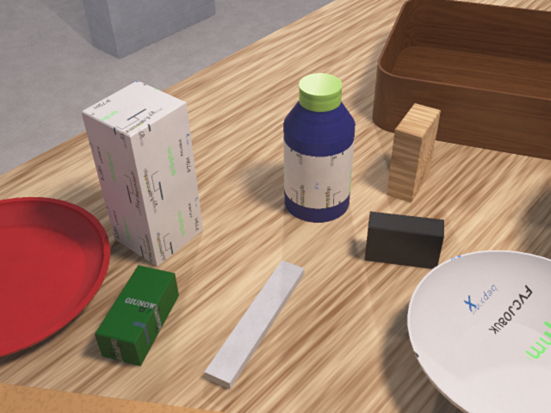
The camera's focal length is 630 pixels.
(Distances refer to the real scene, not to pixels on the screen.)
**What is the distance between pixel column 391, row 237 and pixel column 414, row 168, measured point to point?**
7 centimetres

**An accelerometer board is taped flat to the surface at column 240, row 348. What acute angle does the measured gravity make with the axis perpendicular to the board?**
0 deg

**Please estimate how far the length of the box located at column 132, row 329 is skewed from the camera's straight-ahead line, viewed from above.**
18 deg

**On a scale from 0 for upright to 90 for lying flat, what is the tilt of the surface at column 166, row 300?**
0 deg

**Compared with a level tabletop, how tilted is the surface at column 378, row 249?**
90 deg

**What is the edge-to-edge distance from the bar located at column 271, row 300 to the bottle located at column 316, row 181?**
5 centimetres

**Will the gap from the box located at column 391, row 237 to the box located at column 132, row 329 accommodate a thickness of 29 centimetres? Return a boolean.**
false

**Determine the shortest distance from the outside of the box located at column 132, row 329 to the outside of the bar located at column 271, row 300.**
4 centimetres

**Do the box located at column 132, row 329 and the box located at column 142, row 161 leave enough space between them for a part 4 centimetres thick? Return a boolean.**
false

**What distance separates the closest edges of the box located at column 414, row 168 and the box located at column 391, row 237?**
5 centimetres

